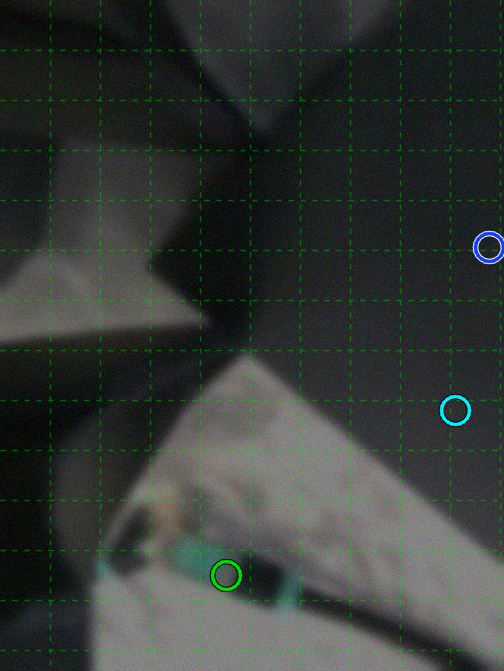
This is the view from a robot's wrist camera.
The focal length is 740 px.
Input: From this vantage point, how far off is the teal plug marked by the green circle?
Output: 21.1 centimetres from the camera.
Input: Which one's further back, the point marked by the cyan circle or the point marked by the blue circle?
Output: The point marked by the cyan circle is deeper.
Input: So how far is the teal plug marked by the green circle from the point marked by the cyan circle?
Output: It's about 9.1 centimetres.
